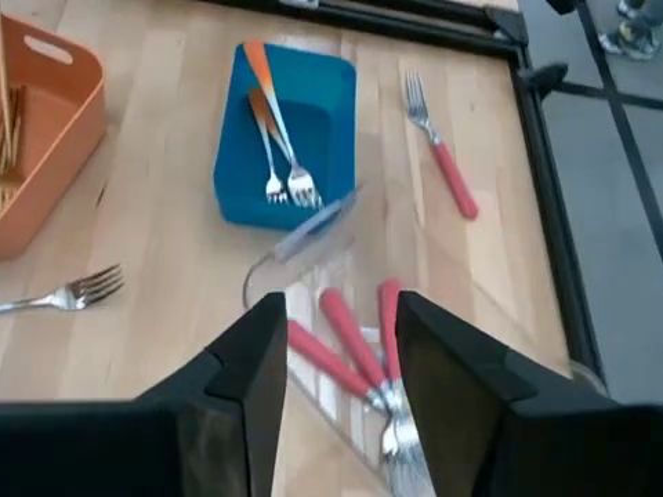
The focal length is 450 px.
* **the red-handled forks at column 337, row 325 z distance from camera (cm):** 42
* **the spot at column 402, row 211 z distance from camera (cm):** 49
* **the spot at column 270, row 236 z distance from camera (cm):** 44
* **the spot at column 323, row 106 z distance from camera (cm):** 52
